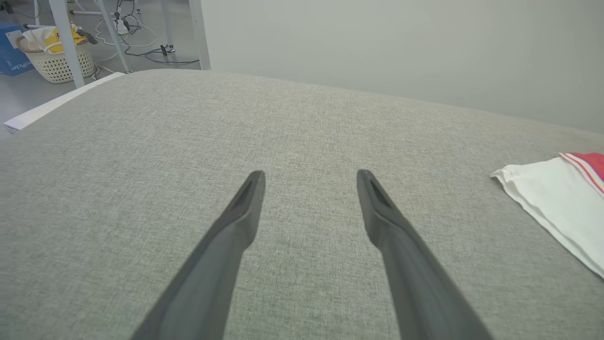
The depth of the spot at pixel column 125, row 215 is 5.9 inches.
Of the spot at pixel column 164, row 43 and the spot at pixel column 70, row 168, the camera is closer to the spot at pixel column 70, row 168.
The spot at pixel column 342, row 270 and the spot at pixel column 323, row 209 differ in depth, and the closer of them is the spot at pixel column 342, row 270.
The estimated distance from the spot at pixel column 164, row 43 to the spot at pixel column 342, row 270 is 69.4 inches.
